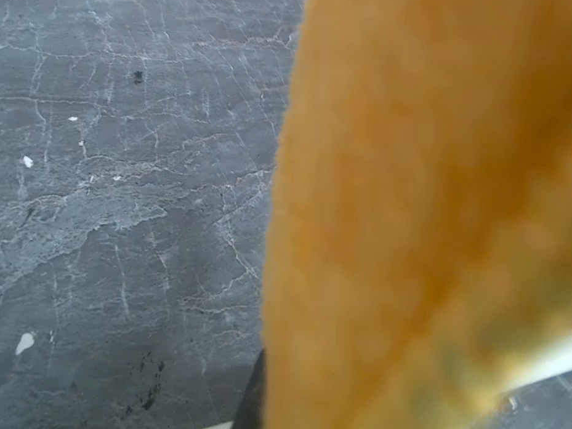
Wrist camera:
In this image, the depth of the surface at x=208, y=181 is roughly 19 centimetres.
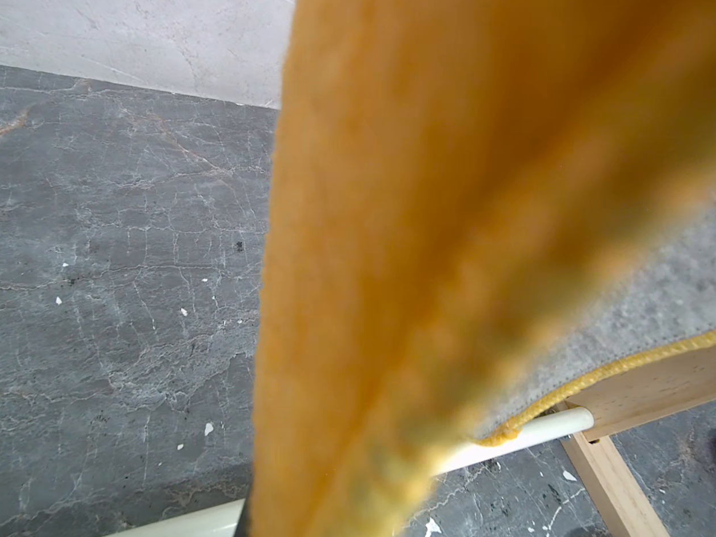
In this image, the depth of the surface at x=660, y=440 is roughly 33 centimetres.
